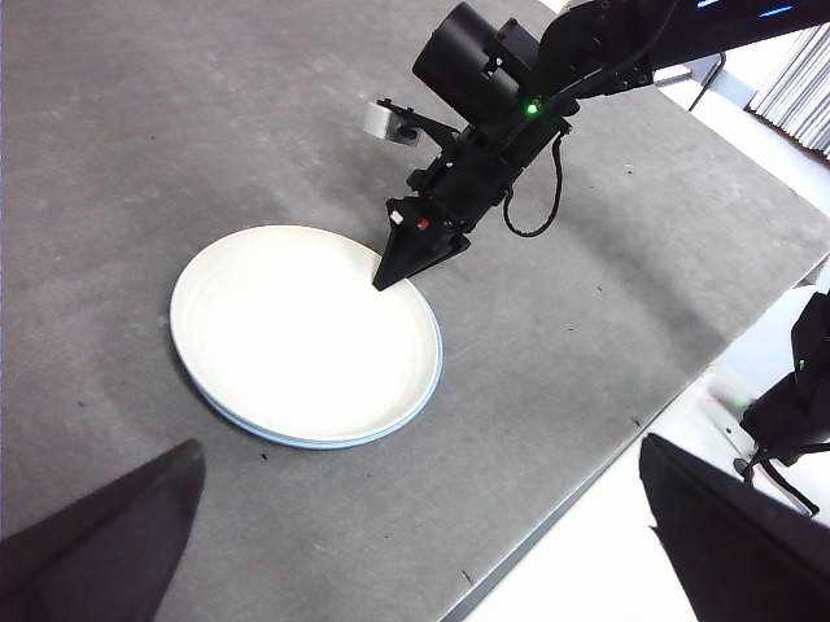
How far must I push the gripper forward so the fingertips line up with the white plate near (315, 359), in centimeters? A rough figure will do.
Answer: 31 centimeters.
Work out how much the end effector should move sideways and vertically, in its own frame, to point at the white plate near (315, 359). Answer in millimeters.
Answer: Left 86 millimeters, then down 125 millimeters.
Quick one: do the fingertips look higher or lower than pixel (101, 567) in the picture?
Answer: Higher.
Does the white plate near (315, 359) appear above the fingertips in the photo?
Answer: Yes.
